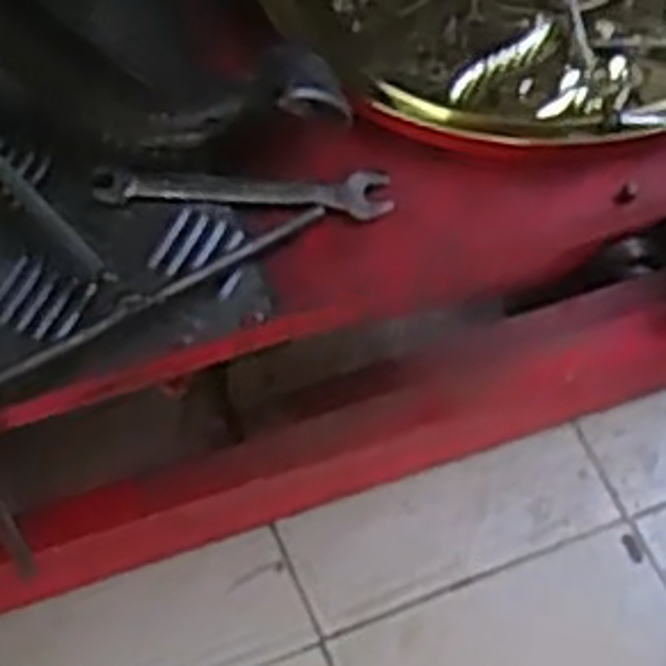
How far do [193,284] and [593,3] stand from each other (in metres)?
0.222

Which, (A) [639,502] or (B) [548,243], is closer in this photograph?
(B) [548,243]

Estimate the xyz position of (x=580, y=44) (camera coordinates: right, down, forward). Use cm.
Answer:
(10.6, -12.4, 60.9)

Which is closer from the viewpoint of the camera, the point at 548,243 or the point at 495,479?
the point at 548,243

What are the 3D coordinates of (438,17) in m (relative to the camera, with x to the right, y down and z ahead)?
(0.046, -0.138, 0.622)

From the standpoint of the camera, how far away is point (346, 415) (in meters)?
0.808

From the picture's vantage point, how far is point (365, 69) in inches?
23.73

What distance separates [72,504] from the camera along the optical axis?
786mm

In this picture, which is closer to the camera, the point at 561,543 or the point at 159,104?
the point at 159,104

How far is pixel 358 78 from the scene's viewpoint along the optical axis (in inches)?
23.57

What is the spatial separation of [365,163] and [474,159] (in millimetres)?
45

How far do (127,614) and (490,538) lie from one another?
0.222 meters

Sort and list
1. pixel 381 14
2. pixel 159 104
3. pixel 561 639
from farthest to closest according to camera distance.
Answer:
pixel 561 639 → pixel 381 14 → pixel 159 104

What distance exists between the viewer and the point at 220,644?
811 mm

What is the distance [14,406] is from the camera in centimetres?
51.6

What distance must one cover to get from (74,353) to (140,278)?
0.148 feet

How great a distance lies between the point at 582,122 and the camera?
58.2 centimetres

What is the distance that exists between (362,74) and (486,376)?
0.884ft

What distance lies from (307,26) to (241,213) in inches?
3.99

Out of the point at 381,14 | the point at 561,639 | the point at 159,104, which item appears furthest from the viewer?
the point at 561,639

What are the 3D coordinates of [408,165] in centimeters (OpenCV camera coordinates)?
(3.1, -6.8, 57.8)

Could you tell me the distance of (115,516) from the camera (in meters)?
0.785

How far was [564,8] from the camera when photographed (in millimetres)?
620
